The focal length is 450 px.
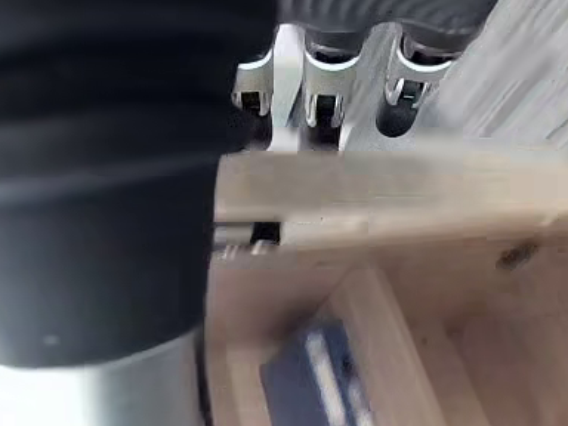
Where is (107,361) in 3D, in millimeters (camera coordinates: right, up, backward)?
(-23, -19, -54)

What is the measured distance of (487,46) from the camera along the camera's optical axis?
1.035 m

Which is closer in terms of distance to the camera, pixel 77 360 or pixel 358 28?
pixel 77 360

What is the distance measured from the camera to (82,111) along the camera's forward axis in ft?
0.168

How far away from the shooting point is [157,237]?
58 mm

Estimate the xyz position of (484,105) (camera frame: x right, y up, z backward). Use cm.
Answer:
(43.6, 23.1, -103.4)

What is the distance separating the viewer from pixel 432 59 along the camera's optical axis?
15.0 centimetres

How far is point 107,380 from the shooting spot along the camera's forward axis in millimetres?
55

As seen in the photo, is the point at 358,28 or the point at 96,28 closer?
the point at 96,28

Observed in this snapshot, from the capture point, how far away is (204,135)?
64 millimetres

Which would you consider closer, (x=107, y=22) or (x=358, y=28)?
(x=107, y=22)

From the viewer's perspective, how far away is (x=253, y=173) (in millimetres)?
152

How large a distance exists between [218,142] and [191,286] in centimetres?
2.2

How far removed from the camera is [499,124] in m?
0.998

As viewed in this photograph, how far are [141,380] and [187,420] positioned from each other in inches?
0.72

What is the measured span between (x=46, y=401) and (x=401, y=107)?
0.170 meters

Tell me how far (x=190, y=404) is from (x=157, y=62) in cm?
5.3

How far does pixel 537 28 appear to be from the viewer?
3.044ft

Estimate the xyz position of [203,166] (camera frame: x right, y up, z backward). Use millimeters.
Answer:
(-12, 7, -65)

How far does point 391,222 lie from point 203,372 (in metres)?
0.118
